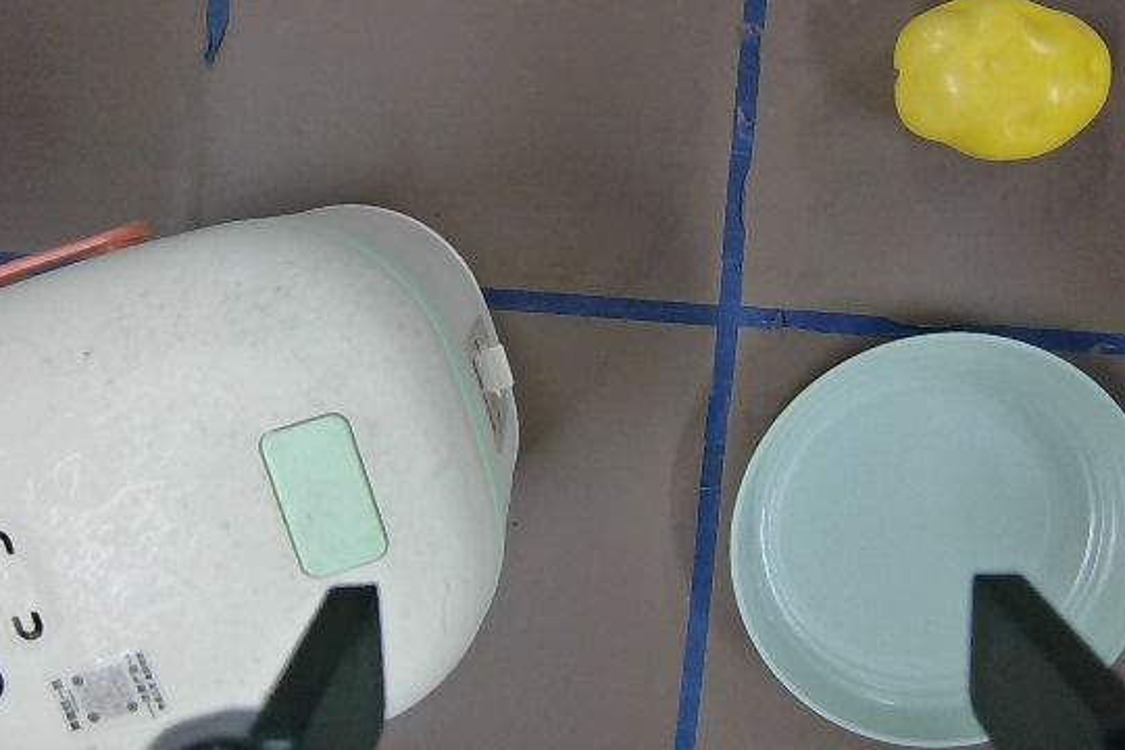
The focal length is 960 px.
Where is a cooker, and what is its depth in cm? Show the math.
Pixel: (198, 459)
Endpoints: (222, 226), (222, 709)
Size in pixels = 709 − 226 = 483 px
Actual size ≈ 14.1 cm
Distance from the camera = focal length × actual size ÷ size in pixels = 960 × 14.1 ÷ 483 = 28.0 cm
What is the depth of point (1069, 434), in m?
0.448
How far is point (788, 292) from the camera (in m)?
0.453
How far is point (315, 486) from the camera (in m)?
0.273
